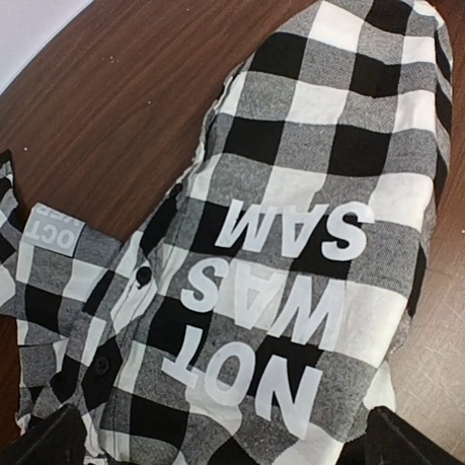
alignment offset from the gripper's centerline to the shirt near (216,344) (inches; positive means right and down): (-0.2, 1.7)
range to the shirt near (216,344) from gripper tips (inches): 4.0
